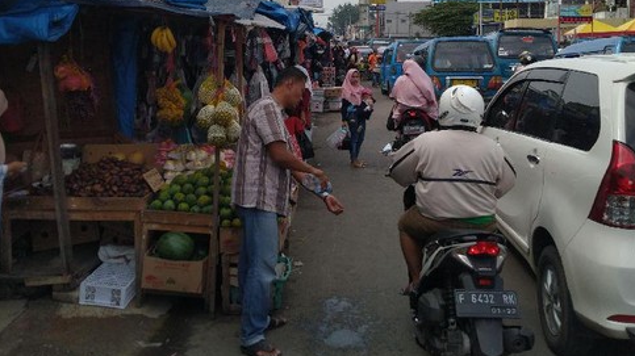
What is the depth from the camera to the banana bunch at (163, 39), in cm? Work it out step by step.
Edge pixels: (164, 25), (164, 52)
Actual span across the view ≈ 25.6 cm
Apparent span = 52 - 25 = 27 px
Focal length ≈ 710 px
Depth = focal length * actual span / apparent span = 710 * 25.6 / 27 = 673.2 cm
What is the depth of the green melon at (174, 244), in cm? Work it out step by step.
Edge pixels: (154, 246), (195, 246)
Actual span across the view ≈ 30.1 cm
Apparent span = 195 - 154 = 41 px
Depth = focal length * actual span / apparent span = 710 * 30.1 / 41 = 521.2 cm
